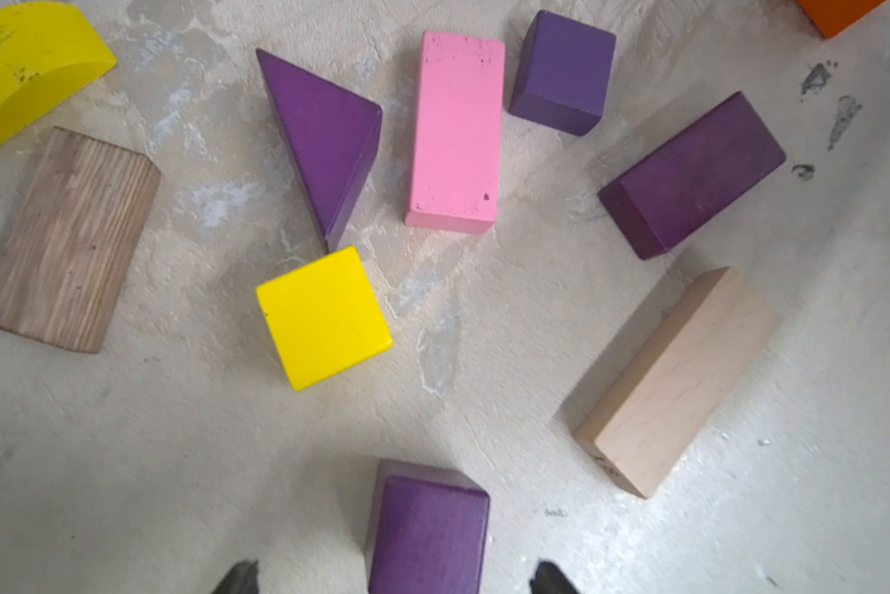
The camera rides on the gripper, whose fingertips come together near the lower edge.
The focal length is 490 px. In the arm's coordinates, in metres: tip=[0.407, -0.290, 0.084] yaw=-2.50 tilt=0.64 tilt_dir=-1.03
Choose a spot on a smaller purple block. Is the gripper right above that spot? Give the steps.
Smaller purple block: pixel (561, 69)
Where the gripper would land: (388, 533)
Gap right in the image ~ 0.060 m
Gap up in the image ~ 0.136 m
Image right, in the arm's axes = (cos(yaw), sin(yaw)) = (cos(-2.50), sin(-2.50)) = (-0.801, -0.598)
Image up, in the arm's axes = (-sin(yaw), cos(yaw)) = (0.598, -0.801)
Move = gap right * image right + gap up * image up = 0.060 * (-0.801, -0.598) + 0.136 * (0.598, -0.801) = (0.033, -0.145) m
Goal = tip + move = (0.407, -0.290) + (0.033, -0.145) = (0.440, -0.435) m
Length of the move = sqrt(0.033**2 + (-0.145)**2) = 0.149 m
Lined up (within 0.02 m)? 0.149 >= 0.02, so no
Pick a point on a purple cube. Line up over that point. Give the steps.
Purple cube: pixel (428, 542)
Where the gripper would land: (388, 533)
Gap right in the image ~ 0.010 m
Gap up in the image ~ -0.001 m
Image right, in the arm's axes = (cos(yaw), sin(yaw)) = (cos(-2.50), sin(-2.50)) = (-0.801, -0.598)
Image up, in the arm's axes = (-sin(yaw), cos(yaw)) = (0.598, -0.801)
Move = gap right * image right + gap up * image up = 0.010 * (-0.801, -0.598) + (-0.001) * (0.598, -0.801) = (-0.009, -0.005) m
Goal = tip + move = (0.407, -0.290) + (-0.009, -0.005) = (0.398, -0.295) m
Length of the move = sqrt((-0.009)**2 + (-0.005)**2) = 0.010 m
Lined up before moving (within 0.02 m)? 0.010 < 0.02, so yes
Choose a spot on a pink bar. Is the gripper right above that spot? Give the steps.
Pink bar: pixel (455, 131)
Where the gripper would land: (388, 533)
Gap right in the image ~ 0.024 m
Gap up in the image ~ 0.113 m
Image right, in the arm's axes = (cos(yaw), sin(yaw)) = (cos(-2.50), sin(-2.50)) = (-0.801, -0.598)
Image up, in the arm's axes = (-sin(yaw), cos(yaw)) = (0.598, -0.801)
Move = gap right * image right + gap up * image up = 0.024 * (-0.801, -0.598) + 0.113 * (0.598, -0.801) = (0.048, -0.105) m
Goal = tip + move = (0.407, -0.290) + (0.048, -0.105) = (0.455, -0.395) m
Length of the move = sqrt(0.048**2 + (-0.105)**2) = 0.115 m
Lined up (within 0.02 m)? 0.115 >= 0.02, so no
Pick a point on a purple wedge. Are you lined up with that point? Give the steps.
Purple wedge: pixel (326, 137)
Where the gripper would land: (388, 533)
Gap right in the image ~ -0.017 m
Gap up in the image ~ 0.103 m
Image right, in the arm's axes = (cos(yaw), sin(yaw)) = (cos(-2.50), sin(-2.50)) = (-0.801, -0.598)
Image up, in the arm's axes = (-sin(yaw), cos(yaw)) = (0.598, -0.801)
Move = gap right * image right + gap up * image up = -0.017 * (-0.801, -0.598) + 0.103 * (0.598, -0.801) = (0.075, -0.072) m
Goal = tip + move = (0.407, -0.290) + (0.075, -0.072) = (0.482, -0.362) m
Length of the move = sqrt(0.075**2 + (-0.072)**2) = 0.104 m
Lined up (within 0.02 m)? 0.104 >= 0.02, so no
